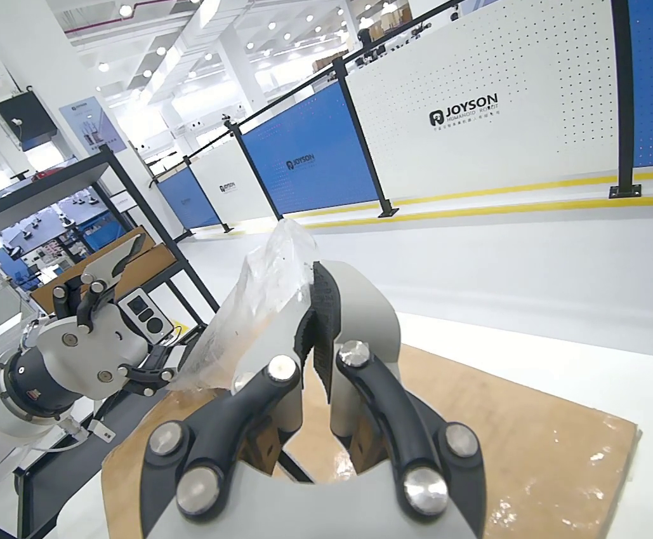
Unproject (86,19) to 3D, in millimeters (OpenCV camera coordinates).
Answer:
(-3142, -3254, 3739)

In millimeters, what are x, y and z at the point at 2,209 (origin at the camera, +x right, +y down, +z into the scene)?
(-671, -124, 605)

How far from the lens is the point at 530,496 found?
0.137 m

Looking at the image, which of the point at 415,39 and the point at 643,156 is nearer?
the point at 643,156

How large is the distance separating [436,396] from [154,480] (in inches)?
7.03

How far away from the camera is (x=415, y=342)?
462 mm

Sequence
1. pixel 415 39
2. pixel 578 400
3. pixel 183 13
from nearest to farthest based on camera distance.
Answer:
pixel 578 400 → pixel 415 39 → pixel 183 13

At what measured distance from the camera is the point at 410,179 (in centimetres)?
226.6

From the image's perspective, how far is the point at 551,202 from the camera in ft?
5.426

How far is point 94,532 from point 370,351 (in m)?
0.575

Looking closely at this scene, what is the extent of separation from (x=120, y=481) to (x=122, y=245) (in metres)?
0.195

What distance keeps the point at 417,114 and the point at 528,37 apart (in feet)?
2.262

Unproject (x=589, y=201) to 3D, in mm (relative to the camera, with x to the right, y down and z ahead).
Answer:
(1350, -341, 1523)

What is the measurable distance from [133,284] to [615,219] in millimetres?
1961

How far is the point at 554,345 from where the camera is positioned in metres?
0.365

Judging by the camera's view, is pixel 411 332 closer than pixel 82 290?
No

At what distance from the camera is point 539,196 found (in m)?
1.738

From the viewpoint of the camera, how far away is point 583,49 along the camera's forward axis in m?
1.297

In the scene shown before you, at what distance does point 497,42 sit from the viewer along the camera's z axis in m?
1.474

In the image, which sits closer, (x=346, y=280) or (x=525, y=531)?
(x=346, y=280)

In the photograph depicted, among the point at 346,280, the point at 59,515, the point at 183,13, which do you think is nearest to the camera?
the point at 346,280

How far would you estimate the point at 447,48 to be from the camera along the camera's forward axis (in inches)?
63.73

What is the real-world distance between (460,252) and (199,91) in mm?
5461
